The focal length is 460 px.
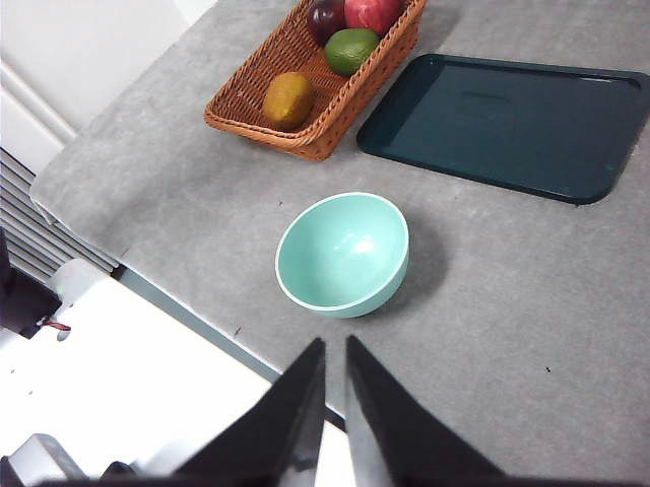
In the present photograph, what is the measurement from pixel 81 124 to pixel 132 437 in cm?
127.5

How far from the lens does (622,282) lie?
0.35m

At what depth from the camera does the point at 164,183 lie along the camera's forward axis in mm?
625

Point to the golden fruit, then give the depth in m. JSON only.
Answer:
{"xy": [287, 98], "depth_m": 0.545}

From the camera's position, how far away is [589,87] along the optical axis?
0.46 metres

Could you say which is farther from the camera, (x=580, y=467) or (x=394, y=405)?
(x=580, y=467)

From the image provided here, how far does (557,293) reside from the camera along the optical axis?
1.182ft

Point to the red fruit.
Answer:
(372, 13)

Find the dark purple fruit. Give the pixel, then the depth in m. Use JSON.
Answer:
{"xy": [327, 17], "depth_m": 0.595}

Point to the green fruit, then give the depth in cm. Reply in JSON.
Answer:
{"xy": [351, 50], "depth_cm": 54.9}

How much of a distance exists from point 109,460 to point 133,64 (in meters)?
1.36

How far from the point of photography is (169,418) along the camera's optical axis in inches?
16.44

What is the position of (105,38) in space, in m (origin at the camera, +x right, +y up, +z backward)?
(-0.677, 0.607, -1.366)

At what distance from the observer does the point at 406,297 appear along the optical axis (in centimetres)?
40.4

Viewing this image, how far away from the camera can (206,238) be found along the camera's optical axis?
1.753 ft

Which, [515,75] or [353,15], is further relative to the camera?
[353,15]

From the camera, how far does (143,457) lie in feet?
1.33

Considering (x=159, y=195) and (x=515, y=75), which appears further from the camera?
(x=159, y=195)

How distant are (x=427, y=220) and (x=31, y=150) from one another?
1.33 metres

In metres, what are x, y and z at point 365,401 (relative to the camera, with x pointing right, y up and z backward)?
(0.006, -0.031, -0.089)

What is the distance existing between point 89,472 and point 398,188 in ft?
1.30
